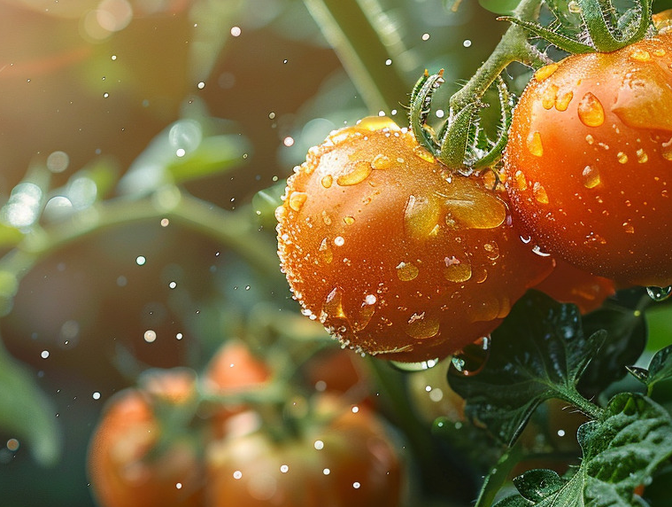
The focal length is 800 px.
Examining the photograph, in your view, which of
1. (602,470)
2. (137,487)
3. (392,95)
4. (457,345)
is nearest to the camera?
(602,470)

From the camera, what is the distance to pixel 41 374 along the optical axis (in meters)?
0.63

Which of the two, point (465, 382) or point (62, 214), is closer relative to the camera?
point (465, 382)

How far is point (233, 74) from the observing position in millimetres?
615

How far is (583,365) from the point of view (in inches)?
10.0

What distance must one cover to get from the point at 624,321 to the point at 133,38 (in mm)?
422

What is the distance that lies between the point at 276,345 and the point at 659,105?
1.30 ft

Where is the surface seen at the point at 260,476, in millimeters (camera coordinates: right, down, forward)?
(-45, 131, 484)

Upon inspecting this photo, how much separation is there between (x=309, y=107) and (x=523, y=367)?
1.10 feet

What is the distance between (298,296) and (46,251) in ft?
1.10

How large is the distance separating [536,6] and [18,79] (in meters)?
0.48

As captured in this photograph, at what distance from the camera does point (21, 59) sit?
2.03 feet

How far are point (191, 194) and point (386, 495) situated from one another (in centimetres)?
29

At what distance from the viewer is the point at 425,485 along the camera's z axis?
0.48 m

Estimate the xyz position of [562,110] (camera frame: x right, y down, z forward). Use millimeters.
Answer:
(60, -38, 209)

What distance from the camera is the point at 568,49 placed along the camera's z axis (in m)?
0.22

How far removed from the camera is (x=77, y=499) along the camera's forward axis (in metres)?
0.67

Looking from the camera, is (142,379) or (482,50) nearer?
(482,50)

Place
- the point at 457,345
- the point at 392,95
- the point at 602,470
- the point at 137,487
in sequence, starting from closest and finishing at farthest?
the point at 602,470 < the point at 457,345 < the point at 392,95 < the point at 137,487

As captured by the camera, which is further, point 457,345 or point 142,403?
point 142,403

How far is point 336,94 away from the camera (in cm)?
56

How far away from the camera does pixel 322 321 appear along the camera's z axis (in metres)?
0.26

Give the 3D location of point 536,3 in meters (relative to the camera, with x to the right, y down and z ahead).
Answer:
(0.06, -0.08, 0.24)
